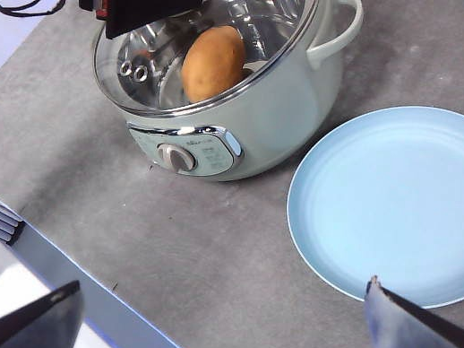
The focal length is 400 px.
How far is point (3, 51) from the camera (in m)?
1.330
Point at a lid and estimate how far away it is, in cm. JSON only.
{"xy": [138, 63], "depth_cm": 46.3}
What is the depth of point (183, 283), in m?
0.434
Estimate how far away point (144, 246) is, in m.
0.475
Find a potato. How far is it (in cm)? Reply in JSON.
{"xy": [213, 63], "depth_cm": 41.5}
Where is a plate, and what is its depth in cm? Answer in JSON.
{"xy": [396, 197], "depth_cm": 38.4}
